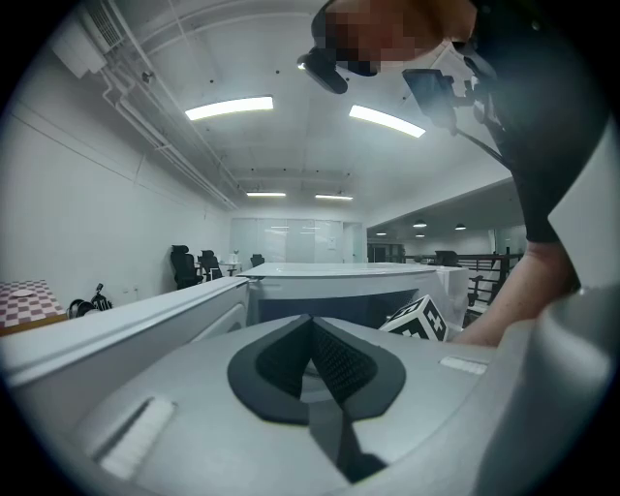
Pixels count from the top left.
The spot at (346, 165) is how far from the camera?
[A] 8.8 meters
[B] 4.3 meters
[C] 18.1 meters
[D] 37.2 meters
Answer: B
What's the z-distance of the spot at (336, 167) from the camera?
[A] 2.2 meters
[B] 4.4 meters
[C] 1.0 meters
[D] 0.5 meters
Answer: B
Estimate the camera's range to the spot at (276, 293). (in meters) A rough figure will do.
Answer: 0.2 meters.
